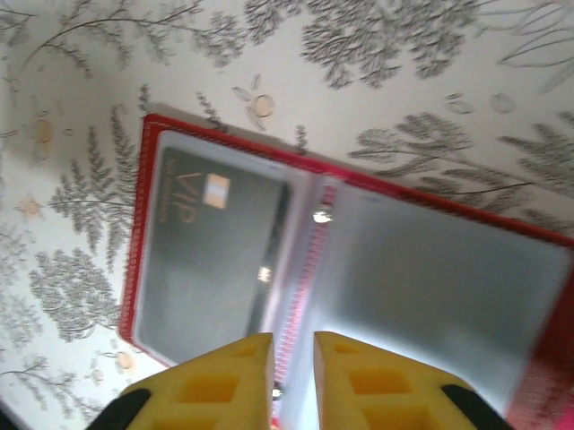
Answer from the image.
**Question:** With y pointing up, when moving the mouse from the leaf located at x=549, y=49 to the black credit card located at x=220, y=212, is the vertical offset negative or positive?
**Answer:** negative

**Question:** Which of the wallet or the leaf has the larger y coordinate if y increases upward in the image?
**Answer:** the leaf

**Question:** If a laser dot intended for the wallet fell on the leaf, would the dot be off to the left or right of where it should be?
**Answer:** right

**Question:** After turning this image a quarter turn counterclockwise, is the leaf above or below the black credit card located at x=220, y=212?
**Answer:** above

